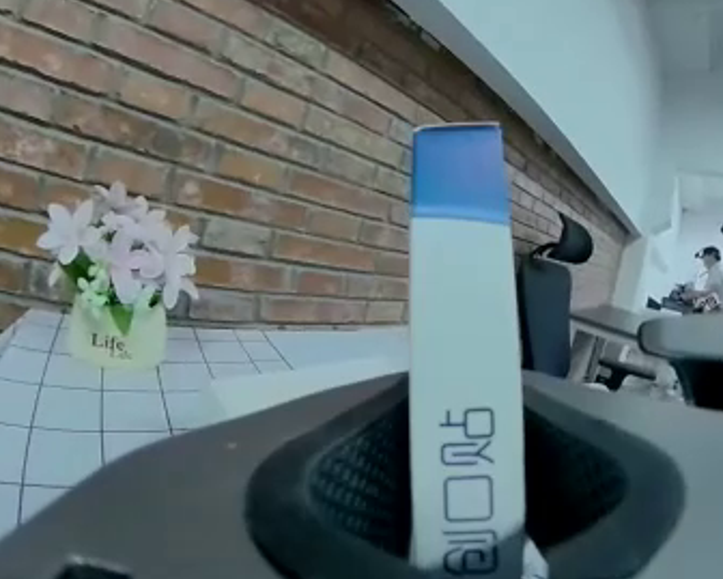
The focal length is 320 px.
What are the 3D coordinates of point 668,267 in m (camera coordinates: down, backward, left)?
(-0.074, -3.199, -4.073)

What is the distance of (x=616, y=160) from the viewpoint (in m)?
1.24

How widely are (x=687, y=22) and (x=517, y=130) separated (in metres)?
2.38

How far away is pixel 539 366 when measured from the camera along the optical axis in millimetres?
1006

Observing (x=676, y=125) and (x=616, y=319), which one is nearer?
(x=616, y=319)

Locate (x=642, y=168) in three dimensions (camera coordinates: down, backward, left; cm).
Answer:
(-80.0, -166.9, -200.6)

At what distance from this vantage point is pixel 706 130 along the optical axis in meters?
1.55

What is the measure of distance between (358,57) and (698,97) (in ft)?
10.91

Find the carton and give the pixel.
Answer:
(459, 330)

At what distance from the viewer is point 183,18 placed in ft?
1.26

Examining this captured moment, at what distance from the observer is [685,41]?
1.29m

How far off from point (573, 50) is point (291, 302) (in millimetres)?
1171

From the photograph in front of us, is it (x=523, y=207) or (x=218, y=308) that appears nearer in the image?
(x=218, y=308)

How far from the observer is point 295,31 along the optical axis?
18.71 inches

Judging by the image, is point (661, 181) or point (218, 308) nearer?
point (218, 308)

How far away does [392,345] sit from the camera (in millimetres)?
705

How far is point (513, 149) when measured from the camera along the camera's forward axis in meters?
0.91

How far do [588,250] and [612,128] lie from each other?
67.0 cm
